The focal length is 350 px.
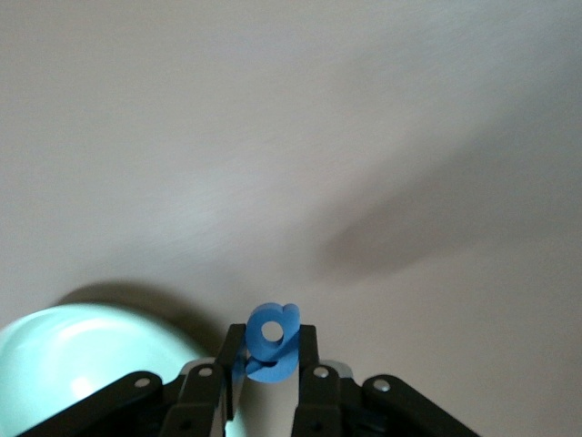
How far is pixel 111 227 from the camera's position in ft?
0.773

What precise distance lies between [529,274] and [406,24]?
0.155 meters

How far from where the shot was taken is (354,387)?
0.387ft

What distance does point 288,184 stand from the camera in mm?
210

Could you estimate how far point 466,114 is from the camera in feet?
0.613

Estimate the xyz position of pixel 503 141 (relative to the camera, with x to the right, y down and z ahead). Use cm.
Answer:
(11.2, -4.3, 18.7)

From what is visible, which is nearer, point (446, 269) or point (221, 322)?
point (446, 269)

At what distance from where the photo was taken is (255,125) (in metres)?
0.205

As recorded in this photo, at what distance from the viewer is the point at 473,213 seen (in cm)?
19.8

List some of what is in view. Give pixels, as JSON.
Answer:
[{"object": "small blue rounded lowercase letter", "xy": [273, 335]}]

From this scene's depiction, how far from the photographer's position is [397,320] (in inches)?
8.68

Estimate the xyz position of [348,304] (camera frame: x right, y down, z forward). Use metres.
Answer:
(0.035, 0.052, 0.223)

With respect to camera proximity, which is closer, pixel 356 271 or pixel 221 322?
pixel 356 271

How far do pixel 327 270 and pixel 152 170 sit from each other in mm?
127

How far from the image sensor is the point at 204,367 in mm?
119

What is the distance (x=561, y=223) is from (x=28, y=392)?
388 mm

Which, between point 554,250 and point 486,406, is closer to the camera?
point 554,250

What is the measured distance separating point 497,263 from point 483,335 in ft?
0.154
